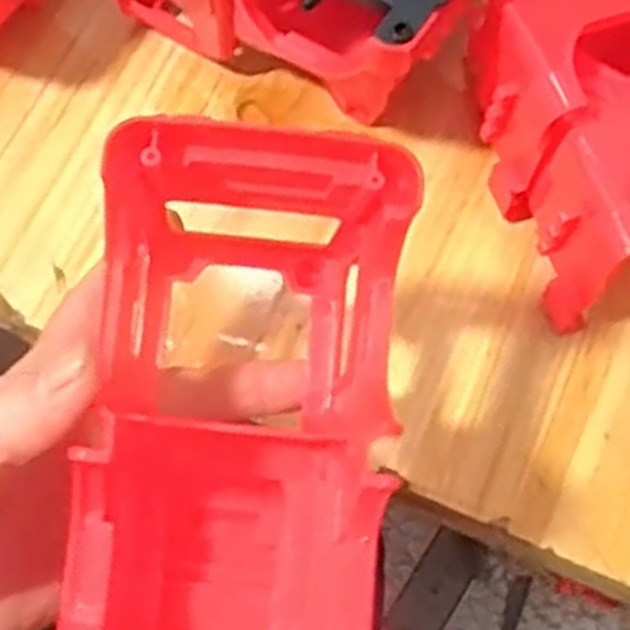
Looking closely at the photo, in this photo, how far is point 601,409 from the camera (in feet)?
1.24

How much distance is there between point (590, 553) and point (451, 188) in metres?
0.15

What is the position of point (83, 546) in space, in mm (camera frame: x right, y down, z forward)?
(-61, 61, 252)

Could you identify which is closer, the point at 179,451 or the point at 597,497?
the point at 179,451

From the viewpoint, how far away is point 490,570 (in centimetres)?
86.6

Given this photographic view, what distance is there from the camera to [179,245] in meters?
0.30

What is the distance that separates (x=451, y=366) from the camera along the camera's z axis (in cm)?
38.1

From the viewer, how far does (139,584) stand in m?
0.27

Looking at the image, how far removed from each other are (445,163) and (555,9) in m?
0.08

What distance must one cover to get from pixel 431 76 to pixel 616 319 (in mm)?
131

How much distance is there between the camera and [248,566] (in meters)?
0.30

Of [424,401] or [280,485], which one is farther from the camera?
[424,401]

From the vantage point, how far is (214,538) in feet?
0.96

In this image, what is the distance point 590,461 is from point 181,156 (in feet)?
0.68

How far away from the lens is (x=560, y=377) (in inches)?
15.03

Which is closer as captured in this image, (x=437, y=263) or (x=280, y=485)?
(x=280, y=485)

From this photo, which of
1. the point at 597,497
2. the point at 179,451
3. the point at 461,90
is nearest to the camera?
the point at 179,451

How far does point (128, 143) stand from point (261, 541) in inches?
5.01

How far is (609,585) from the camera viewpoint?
1.171 ft

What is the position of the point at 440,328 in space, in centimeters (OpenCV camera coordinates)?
(4.9, 0.5, 38.6)

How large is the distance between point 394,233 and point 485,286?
0.14 metres

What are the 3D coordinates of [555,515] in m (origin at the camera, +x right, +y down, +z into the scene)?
(0.087, 0.074, 0.362)

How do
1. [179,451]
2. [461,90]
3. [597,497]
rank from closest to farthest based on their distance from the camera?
[179,451] < [597,497] < [461,90]
